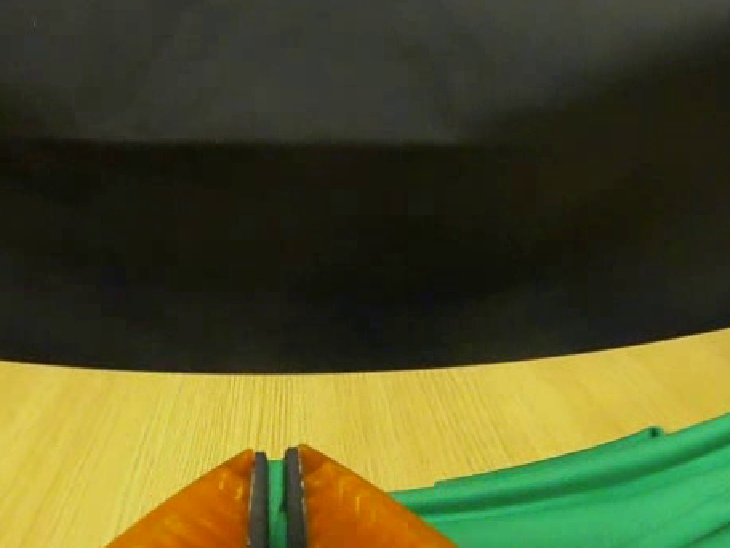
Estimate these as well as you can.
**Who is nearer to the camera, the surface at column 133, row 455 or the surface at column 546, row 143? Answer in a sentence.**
In the depth comparison of the surface at column 133, row 455 and the surface at column 546, row 143, the closer one is the surface at column 133, row 455.

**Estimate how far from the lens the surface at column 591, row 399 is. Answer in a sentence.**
The range from the camera to the surface at column 591, row 399 is 32.7 centimetres.

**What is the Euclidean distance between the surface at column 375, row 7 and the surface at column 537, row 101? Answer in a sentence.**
As the crow flies, the surface at column 375, row 7 to the surface at column 537, row 101 is 12.2 centimetres.

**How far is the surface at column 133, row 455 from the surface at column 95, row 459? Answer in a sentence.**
The Euclidean distance from the surface at column 133, row 455 to the surface at column 95, row 459 measures 2.3 centimetres.

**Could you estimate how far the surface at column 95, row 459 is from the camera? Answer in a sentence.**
Measured from the camera, the surface at column 95, row 459 is 25.3 centimetres away.

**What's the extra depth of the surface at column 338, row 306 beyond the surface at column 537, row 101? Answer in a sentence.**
With the surface at column 537, row 101 set to zero depth, the surface at column 338, row 306 sits at 8.0 centimetres.

